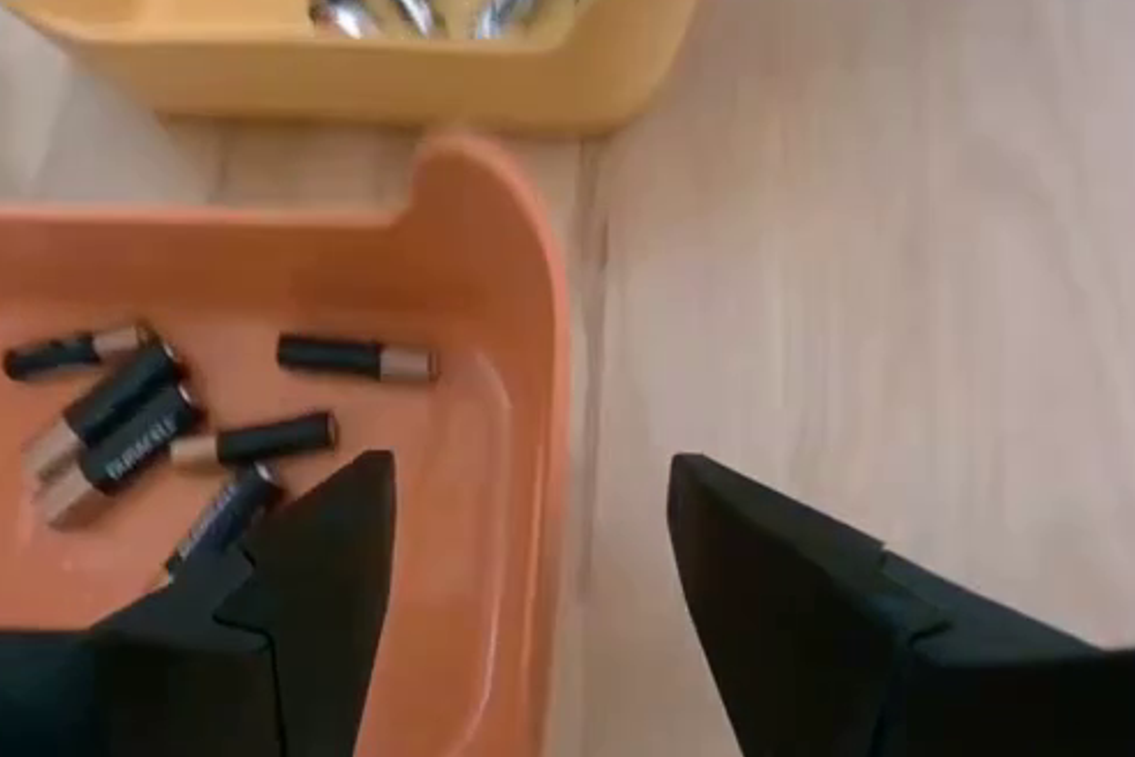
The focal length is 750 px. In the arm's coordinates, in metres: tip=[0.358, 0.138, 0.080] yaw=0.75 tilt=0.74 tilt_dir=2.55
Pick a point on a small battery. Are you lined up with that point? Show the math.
Small battery: pixel (107, 469)
Going straight down, the gripper lands at: (581, 538)
Gap right in the picture ≈ -0.119 m
Gap up in the picture ≈ 0.018 m
Picture right, in the arm's axes = (cos(yaw), sin(yaw)) = (cos(0.75), sin(0.75)) = (0.732, 0.682)
Picture up, in the arm's axes = (-sin(yaw), cos(yaw)) = (-0.682, 0.732)
Move = gap right × picture right + gap up × picture up = -0.119 × (0.732, 0.682) + 0.018 × (-0.682, 0.732) = (-0.099, -0.068) m
Target = tip + move = (0.358, 0.138) + (-0.099, -0.068) = (0.259, 0.070) m
Length of the move = √((-0.099)² + (-0.068)²) = 0.120 m
Lined up (within 0.02 m)? 0.120 ≥ 0.02, so no
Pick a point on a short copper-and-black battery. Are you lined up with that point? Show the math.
Short copper-and-black battery: pixel (91, 347)
Going straight down, the gripper lands at: (581, 538)
Gap right in the picture ≈ -0.128 m
Gap up in the picture ≈ 0.051 m
Picture right, in the arm's axes = (cos(yaw), sin(yaw)) = (cos(0.75), sin(0.75)) = (0.732, 0.682)
Picture up, in the arm's axes = (-sin(yaw), cos(yaw)) = (-0.682, 0.732)
Move = gap right × picture right + gap up × picture up = -0.128 × (0.732, 0.682) + 0.051 × (-0.682, 0.732) = (-0.128, -0.050) m
Target = tip + move = (0.358, 0.138) + (-0.128, -0.050) = (0.230, 0.088) m
Length of the move = √((-0.128)² + (-0.050)²) = 0.137 m
Lined up (within 0.02 m)? 0.137 ≥ 0.02, so no
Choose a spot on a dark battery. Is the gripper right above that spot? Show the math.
Dark battery: pixel (102, 409)
Going straight down, the gripper lands at: (581, 538)
Gap right in the picture ≈ -0.121 m
Gap up in the picture ≈ 0.034 m
Picture right, in the arm's axes = (cos(yaw), sin(yaw)) = (cos(0.75), sin(0.75)) = (0.732, 0.682)
Picture up, in the arm's axes = (-sin(yaw), cos(yaw)) = (-0.682, 0.732)
Move = gap right × picture right + gap up × picture up = -0.121 × (0.732, 0.682) + 0.034 × (-0.682, 0.732) = (-0.112, -0.058) m
Target = tip + move = (0.358, 0.138) + (-0.112, -0.058) = (0.246, 0.080) m
Length of the move = √((-0.112)² + (-0.058)²) = 0.126 m
Lined up (within 0.02 m)? 0.126 ≥ 0.02, so no
